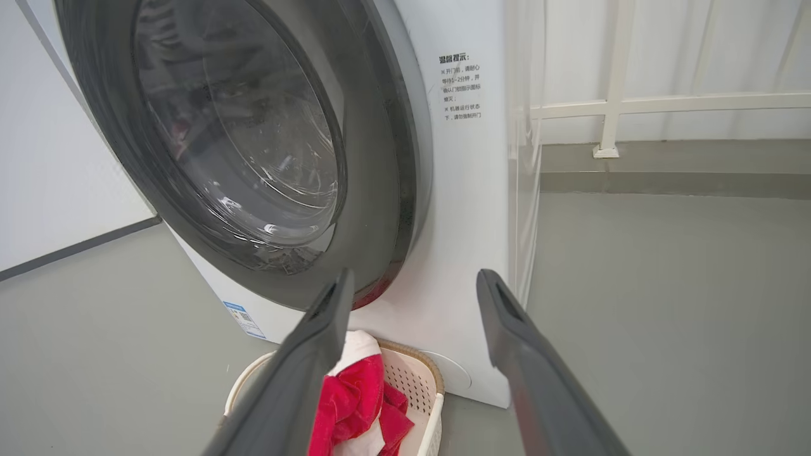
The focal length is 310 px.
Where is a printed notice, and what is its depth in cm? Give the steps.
Pixel: (460, 95)
Endpoints: (442, 87), (481, 86)
Apparent span = √((481 − 442)² + (87 − 86)²) = 39 px
Real span ≈ 3.1 cm
Depth = focal length × real span / apparent span = 310 × 3.1 / 39 = 24.6 cm
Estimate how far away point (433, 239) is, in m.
0.34
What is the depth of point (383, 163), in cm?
26.4
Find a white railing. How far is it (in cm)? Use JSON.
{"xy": [612, 106], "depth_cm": 94.3}
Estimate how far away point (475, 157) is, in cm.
26.8
